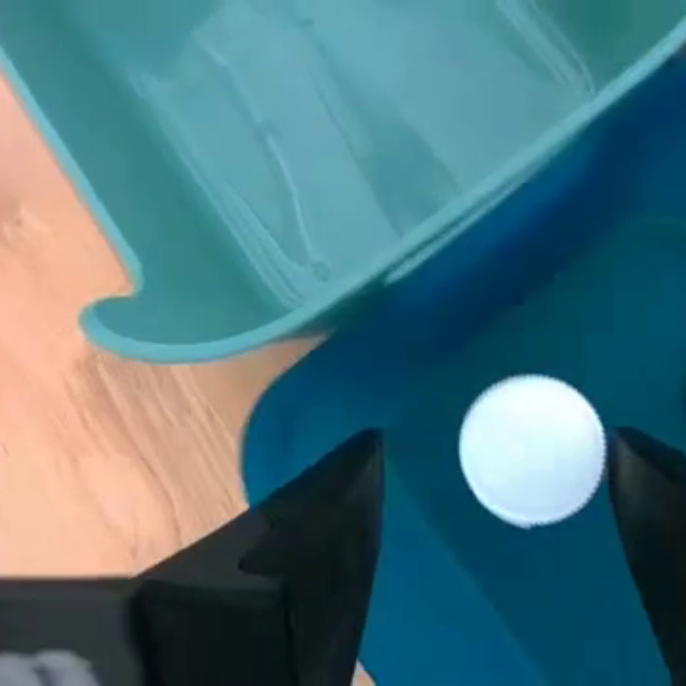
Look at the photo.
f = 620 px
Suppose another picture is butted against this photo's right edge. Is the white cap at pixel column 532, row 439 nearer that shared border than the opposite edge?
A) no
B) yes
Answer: B
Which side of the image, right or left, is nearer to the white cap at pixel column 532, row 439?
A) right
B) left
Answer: A
